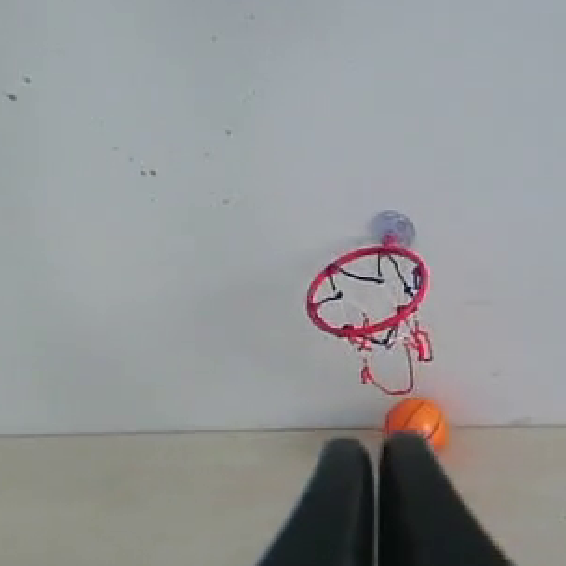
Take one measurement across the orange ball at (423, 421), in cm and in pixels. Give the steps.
Physical span ≈ 5.9 cm
Opposite edges: (390, 409), (448, 430)
Span in pixels = √((448 − 390)² + (430 − 409)²) = 62 px
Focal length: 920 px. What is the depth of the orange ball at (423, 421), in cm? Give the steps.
Distance from the camera = focal length × physical span ÷ span in pixels = 920 × 5.9 ÷ 62 = 87.5 cm
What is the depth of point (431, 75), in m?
0.696
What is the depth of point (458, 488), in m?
0.842
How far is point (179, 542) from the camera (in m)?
0.881
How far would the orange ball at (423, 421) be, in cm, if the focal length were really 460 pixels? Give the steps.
Distance from the camera = focal length × physical span ÷ span in pixels = 460 × 5.9 ÷ 62 = 43.8 cm
